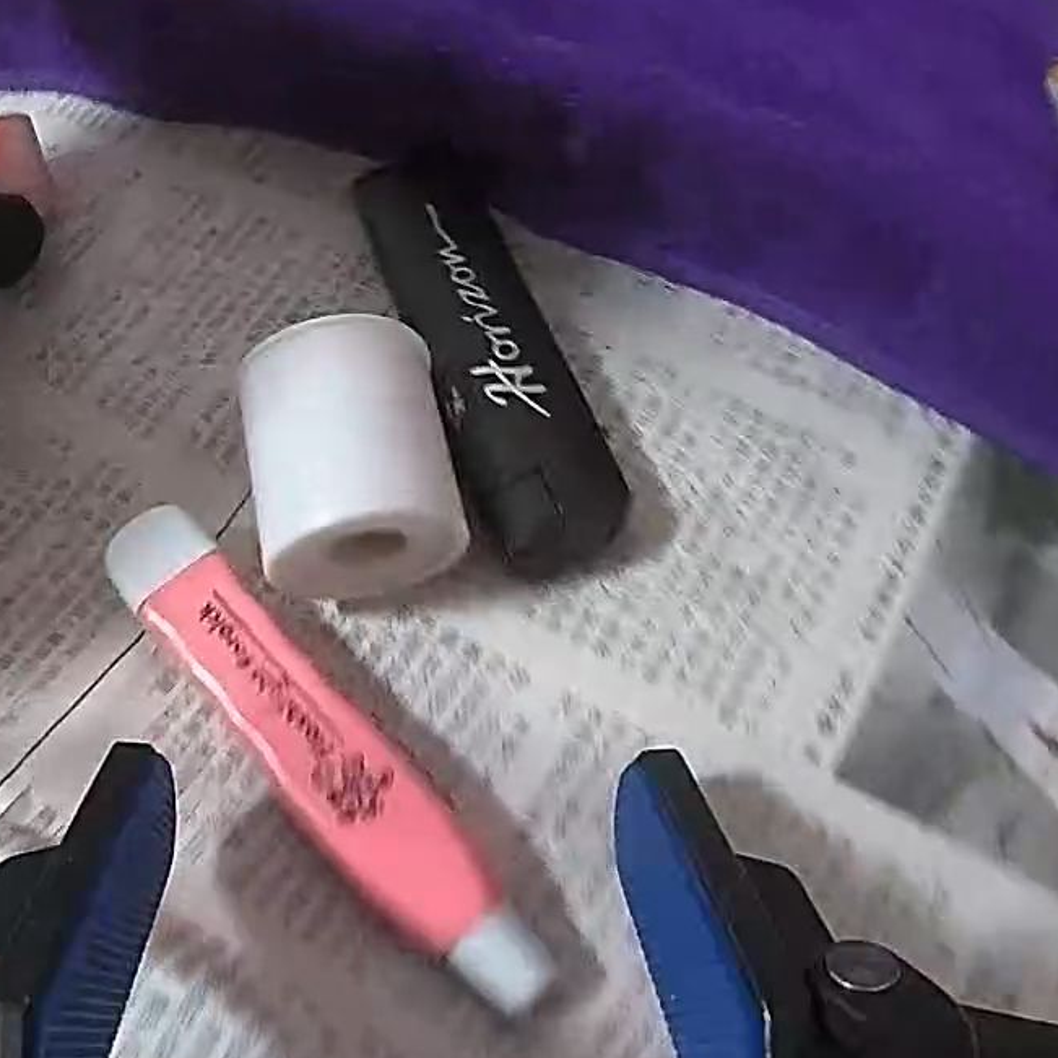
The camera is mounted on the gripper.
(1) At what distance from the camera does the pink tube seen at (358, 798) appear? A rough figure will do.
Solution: 0.12 metres
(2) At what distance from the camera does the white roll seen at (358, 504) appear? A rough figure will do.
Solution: 0.13 metres
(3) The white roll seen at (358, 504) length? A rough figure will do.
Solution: 0.04 metres
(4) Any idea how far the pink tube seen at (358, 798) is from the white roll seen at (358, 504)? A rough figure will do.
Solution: 0.04 metres
